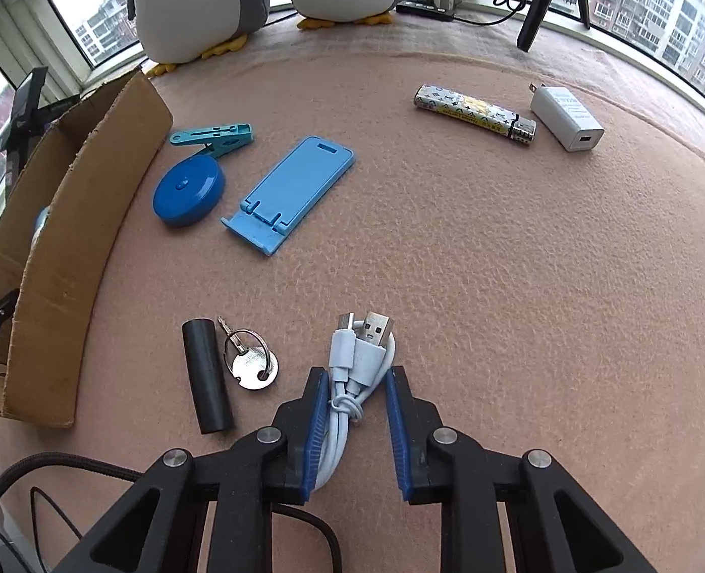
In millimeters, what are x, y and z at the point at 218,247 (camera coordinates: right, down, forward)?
(-74, -22, 160)

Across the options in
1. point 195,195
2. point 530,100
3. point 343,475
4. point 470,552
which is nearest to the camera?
point 470,552

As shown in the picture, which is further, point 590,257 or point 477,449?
point 590,257

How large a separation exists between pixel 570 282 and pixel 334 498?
0.499ft

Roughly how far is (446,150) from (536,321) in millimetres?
109

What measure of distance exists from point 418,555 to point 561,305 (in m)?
0.14

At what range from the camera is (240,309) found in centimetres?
14.5

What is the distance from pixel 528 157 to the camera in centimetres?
16.0

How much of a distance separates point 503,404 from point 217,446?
13.1 centimetres

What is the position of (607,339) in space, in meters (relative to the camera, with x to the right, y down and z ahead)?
(0.130, 0.026, 0.118)

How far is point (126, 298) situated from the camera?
0.16m

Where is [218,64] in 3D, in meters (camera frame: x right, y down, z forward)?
(-0.147, -0.244, 0.254)

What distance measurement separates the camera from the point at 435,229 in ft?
0.49

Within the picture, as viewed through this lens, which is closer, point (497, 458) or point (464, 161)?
point (497, 458)

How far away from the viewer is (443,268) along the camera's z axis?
141 millimetres

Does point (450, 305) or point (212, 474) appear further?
point (450, 305)

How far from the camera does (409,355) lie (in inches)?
5.09

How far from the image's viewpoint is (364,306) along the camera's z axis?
5.47 inches

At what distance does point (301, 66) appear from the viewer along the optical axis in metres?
0.22

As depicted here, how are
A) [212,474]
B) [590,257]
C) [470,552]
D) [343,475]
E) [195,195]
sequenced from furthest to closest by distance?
[195,195] → [590,257] → [343,475] → [212,474] → [470,552]

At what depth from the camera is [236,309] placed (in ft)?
0.48

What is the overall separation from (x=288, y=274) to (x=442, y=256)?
7.4cm

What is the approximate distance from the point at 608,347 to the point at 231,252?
205 millimetres
